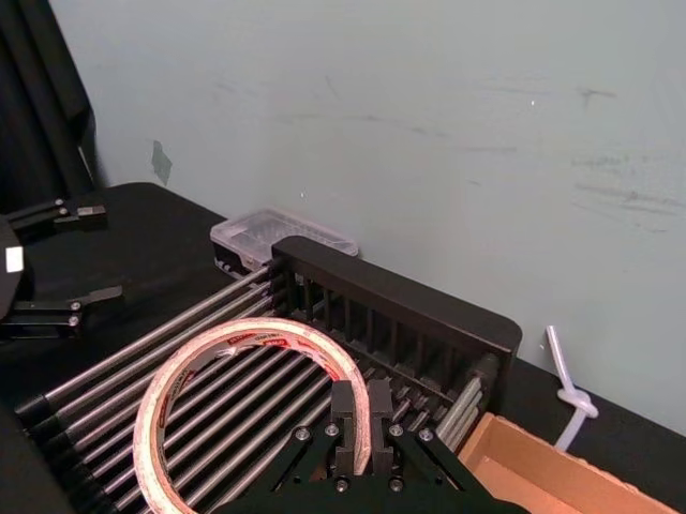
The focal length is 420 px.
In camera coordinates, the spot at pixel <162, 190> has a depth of 72.7 cm.
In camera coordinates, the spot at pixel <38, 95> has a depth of 77.2 cm.
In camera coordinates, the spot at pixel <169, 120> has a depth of 63.2 cm.
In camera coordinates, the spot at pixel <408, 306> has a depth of 29.3 cm.
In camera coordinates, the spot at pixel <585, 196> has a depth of 28.5 cm.
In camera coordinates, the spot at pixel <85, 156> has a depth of 97.0 cm.
